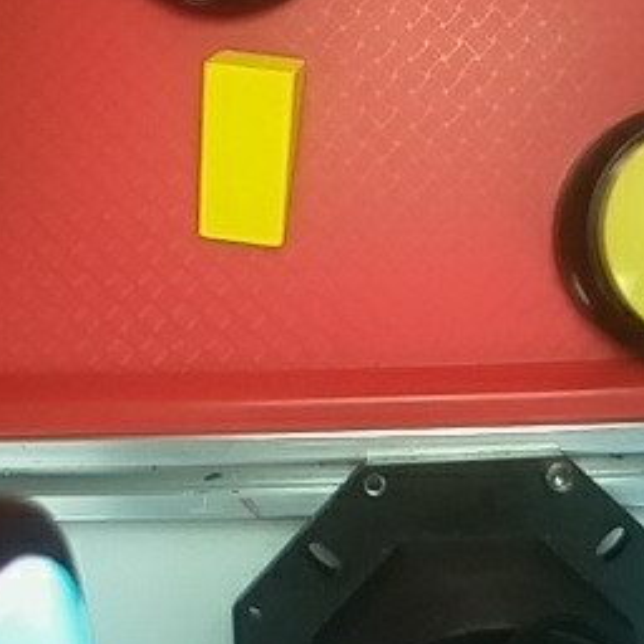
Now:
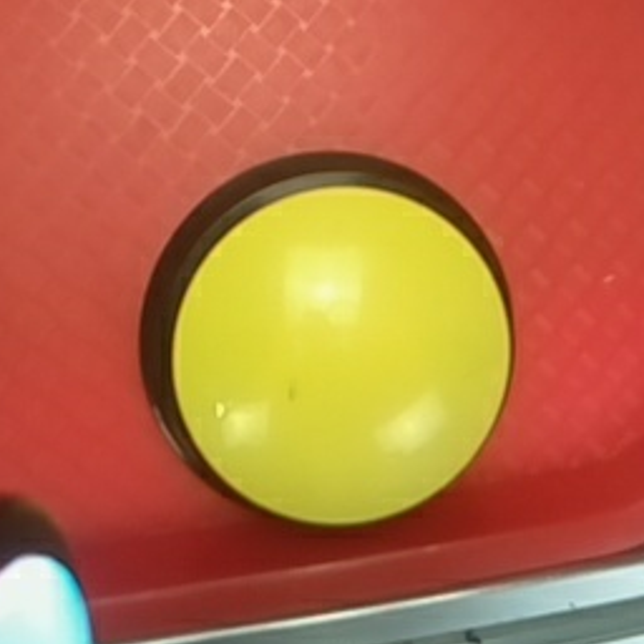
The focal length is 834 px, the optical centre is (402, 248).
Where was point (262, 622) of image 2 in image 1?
[626, 425]
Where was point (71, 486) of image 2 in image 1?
[500, 320]
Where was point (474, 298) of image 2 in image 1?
out of view
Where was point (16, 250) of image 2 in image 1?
[479, 157]
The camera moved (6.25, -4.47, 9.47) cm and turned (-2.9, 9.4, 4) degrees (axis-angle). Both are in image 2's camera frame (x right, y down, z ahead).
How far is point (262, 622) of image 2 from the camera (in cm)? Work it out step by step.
Same point in image 1: (626, 425)
Lens distortion: small
With the camera's turn undone = (626, 425) rotated by (2.9, -9.4, -4) degrees = (493, 366)
Shift in y = 366 - 622 = -256 px
Pixels from centre = 366 - 248 = 118 px
Depth = (focal length * move down - pixels from centre * move ahead) / shift = (834 * (-4.47) - 118 * 9.47) / (-256) = (-3727.98 - 1117.46) / (-256) = -4845.44 / (-256) = 18.9 cm
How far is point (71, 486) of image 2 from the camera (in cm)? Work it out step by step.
Same point in image 1: (500, 320)
Lens distortion: small
With the camera's turn undone = (500, 320) rotated by (2.9, -9.4, -4) degrees = (366, 275)
Shift in x = 366 - 71 = 295 px
Pixels from centre = 366 - 402 = -36 px
Depth = (focal length * move right - pixels from centre * move ahead) / shift = (834 * 6.25 - (-36) * 9.47) / 295 = (5212.5 - (-340.92)) / 295 = 5553.42 / 295 = 18.8 cm
